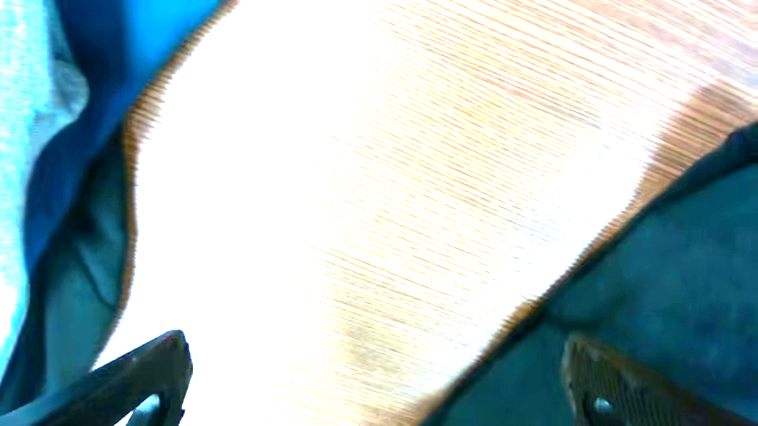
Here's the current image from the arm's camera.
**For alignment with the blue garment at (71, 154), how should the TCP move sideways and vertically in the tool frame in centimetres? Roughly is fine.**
left 12 centimetres, up 3 centimetres

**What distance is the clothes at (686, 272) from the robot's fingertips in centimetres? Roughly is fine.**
roughly 18 centimetres

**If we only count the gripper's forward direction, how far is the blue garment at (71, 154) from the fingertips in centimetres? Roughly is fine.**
roughly 7 centimetres

